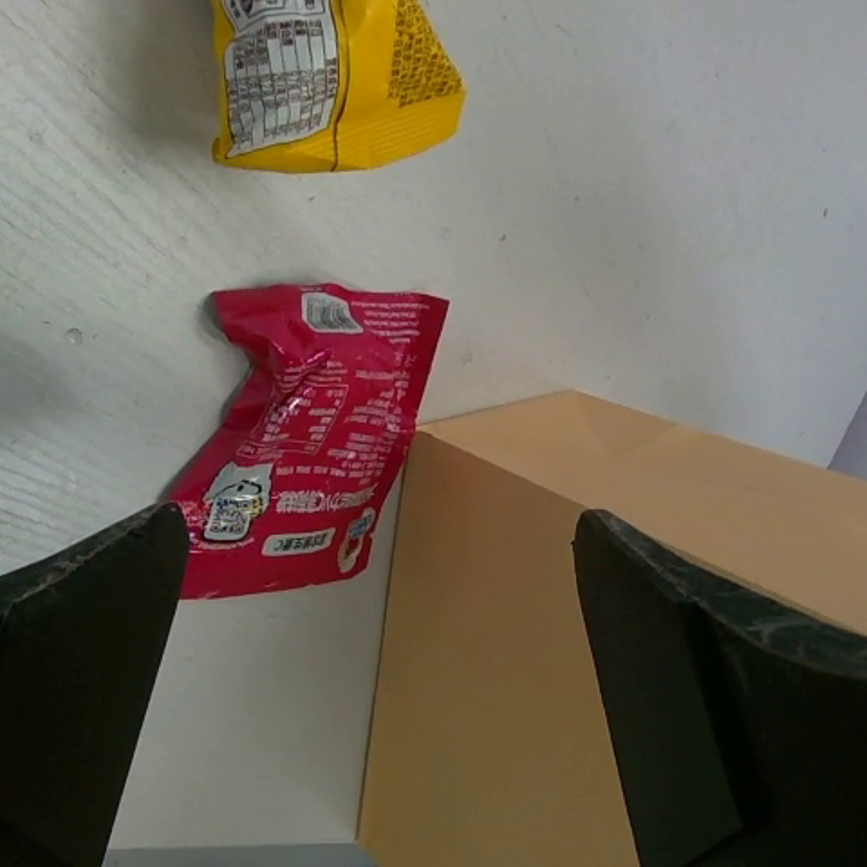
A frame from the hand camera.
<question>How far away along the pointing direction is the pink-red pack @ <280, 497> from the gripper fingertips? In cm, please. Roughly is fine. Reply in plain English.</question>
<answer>The remaining forward travel before the fingers are even with the pink-red pack @ <280, 497> is 4 cm.</answer>
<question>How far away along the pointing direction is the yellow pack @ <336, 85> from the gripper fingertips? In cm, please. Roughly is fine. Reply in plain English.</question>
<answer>The remaining forward travel before the fingers are even with the yellow pack @ <336, 85> is 6 cm.</answer>
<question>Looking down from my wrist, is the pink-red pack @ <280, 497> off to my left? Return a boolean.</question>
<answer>true</answer>
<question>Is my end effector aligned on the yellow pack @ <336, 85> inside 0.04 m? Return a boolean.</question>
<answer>false</answer>
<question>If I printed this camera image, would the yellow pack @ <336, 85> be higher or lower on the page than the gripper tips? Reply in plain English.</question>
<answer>The yellow pack @ <336, 85> is higher in the camera image.</answer>
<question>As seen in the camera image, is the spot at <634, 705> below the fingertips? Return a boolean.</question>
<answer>True.</answer>
